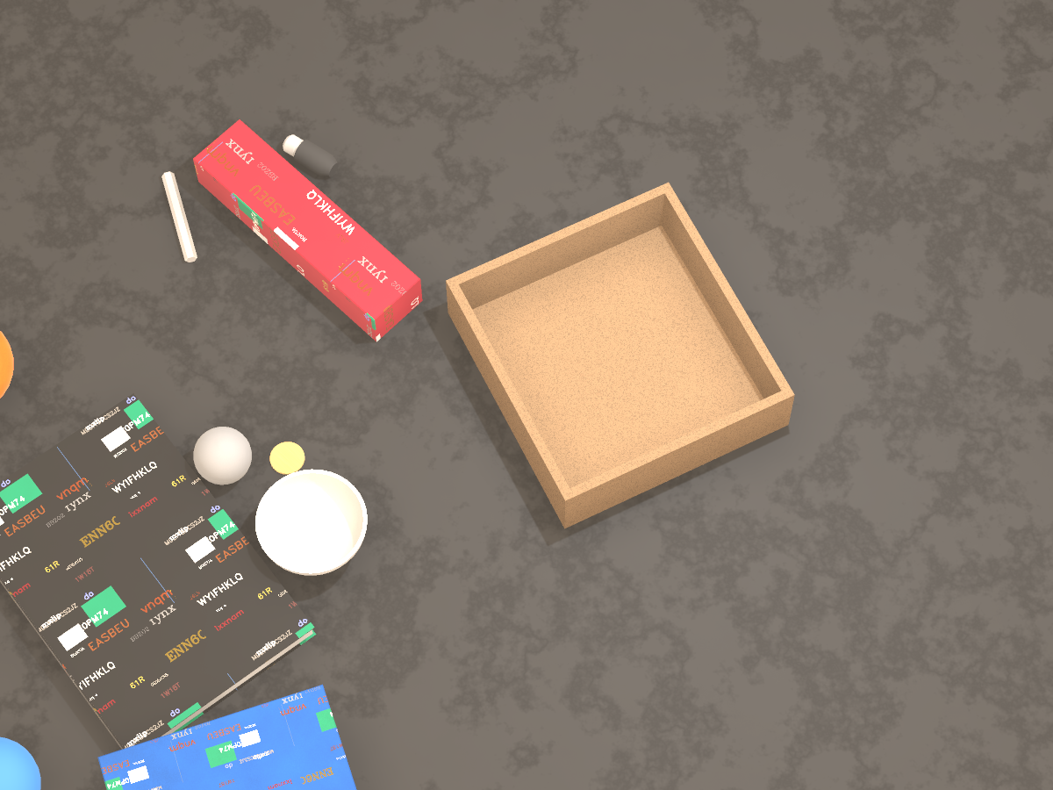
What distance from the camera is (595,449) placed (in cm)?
195.1

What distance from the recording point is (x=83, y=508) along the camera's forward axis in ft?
6.296

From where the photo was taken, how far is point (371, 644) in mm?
1891

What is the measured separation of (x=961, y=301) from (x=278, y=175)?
20.88 inches

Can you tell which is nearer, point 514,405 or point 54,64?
point 514,405

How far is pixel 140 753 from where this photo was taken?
1.796m

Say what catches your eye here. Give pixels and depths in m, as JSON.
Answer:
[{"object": "ball", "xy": [222, 456], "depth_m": 1.909}, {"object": "coin", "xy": [287, 457], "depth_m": 1.950}]

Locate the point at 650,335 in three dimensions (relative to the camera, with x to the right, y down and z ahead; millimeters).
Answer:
(94, -45, 1990)

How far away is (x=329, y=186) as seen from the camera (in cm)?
204.9

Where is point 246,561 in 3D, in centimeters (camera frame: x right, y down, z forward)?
(-20.3, 12.0, 190.1)

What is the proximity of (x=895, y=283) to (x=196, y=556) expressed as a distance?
1.868ft

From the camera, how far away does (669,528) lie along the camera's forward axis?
1.928 metres

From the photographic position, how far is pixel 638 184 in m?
2.048

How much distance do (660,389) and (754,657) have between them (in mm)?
220

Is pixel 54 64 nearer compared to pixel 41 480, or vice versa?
pixel 41 480

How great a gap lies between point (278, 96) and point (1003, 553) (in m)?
0.669

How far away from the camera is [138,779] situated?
1.788 meters
